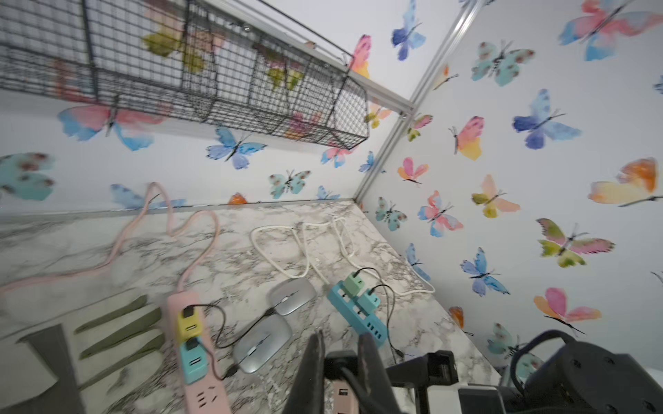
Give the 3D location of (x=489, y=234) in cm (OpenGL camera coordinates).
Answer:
(47.7, -6.7, -71.5)

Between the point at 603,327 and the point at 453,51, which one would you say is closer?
the point at 603,327

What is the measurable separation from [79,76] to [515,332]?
106.9 centimetres

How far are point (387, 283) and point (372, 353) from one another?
66.5 cm

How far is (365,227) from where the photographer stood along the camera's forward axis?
0.875 metres

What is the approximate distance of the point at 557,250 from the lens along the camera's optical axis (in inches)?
23.99

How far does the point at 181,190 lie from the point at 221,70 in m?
0.275

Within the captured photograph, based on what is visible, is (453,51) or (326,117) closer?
(326,117)

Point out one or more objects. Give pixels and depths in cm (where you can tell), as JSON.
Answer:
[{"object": "yellow charger", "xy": [189, 322], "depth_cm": 32.5}, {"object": "pink charger", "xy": [342, 394], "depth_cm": 6.3}, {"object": "teal charger", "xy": [193, 361], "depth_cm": 29.9}, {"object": "black cable plug", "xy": [341, 358]}]

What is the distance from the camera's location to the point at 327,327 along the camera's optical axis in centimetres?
50.6

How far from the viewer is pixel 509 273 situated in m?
0.686

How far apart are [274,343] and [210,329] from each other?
0.362 ft

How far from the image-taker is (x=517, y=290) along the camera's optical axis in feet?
2.216

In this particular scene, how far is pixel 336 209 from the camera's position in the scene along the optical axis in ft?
2.865

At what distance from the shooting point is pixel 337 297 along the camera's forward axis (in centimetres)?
54.5

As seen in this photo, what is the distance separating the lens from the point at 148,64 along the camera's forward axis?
36.0cm

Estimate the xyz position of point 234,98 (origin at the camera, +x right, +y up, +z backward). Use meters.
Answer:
(-0.200, 0.212, -0.467)

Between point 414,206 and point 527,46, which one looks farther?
point 414,206
